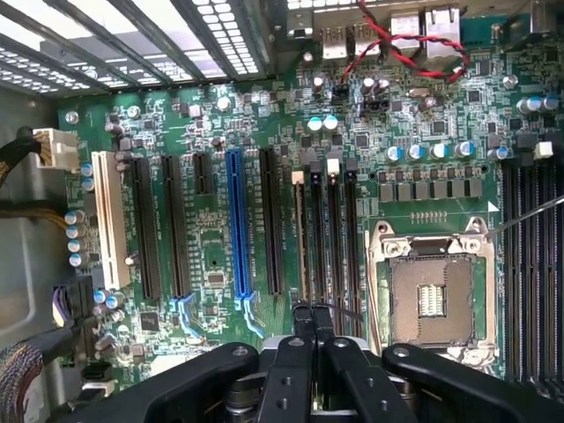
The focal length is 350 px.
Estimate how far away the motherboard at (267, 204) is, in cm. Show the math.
Actual size ≈ 26.7 cm
Opposite edges: (78, 211), (502, 197)
Apparent size = √((502 − 78)² + (211 − 197)²) = 424 px
Distance = focal length × actual size / apparent size = 350 × 26.7 / 424 = 22.0 cm
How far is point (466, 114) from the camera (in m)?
0.204
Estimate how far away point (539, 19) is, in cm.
17.6
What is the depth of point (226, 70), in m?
0.193
